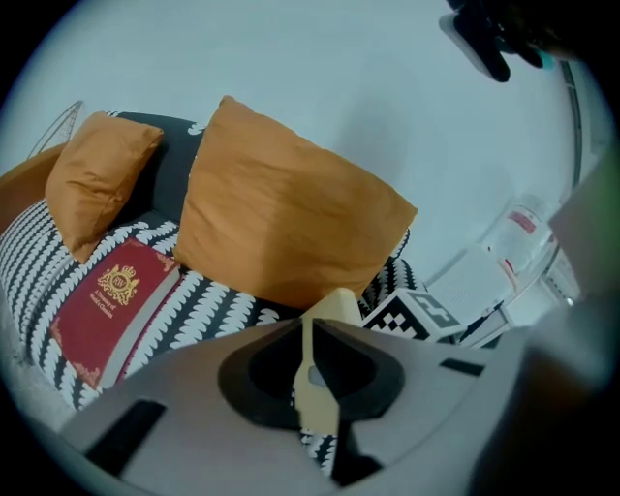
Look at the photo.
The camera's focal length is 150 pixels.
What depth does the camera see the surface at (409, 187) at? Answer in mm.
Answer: 409
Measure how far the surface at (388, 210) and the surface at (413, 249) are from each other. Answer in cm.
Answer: 40.4
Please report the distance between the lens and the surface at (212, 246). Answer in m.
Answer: 0.253
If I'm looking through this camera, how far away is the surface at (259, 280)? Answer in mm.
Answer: 287
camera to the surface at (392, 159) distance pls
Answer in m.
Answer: 0.361
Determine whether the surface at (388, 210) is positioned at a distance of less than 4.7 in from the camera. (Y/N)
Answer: N
